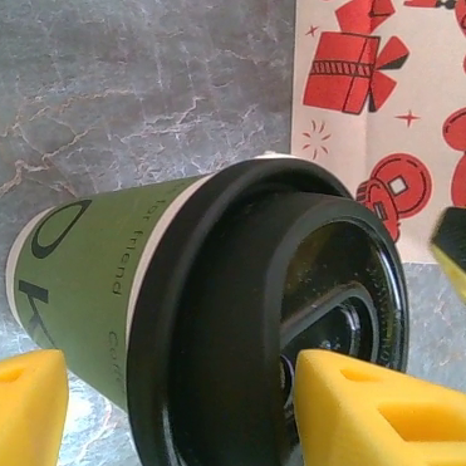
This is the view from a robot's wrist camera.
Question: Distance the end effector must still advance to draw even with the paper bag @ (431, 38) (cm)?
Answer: 19.4cm

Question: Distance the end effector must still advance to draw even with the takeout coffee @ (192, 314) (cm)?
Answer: 0.9cm

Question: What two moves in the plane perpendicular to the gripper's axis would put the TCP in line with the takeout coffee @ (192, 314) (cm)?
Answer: Right 0.3cm and up 0.7cm

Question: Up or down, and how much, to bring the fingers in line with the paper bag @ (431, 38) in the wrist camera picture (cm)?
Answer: Up 3.2cm

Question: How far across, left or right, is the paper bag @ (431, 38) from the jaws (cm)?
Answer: Right 12.9cm

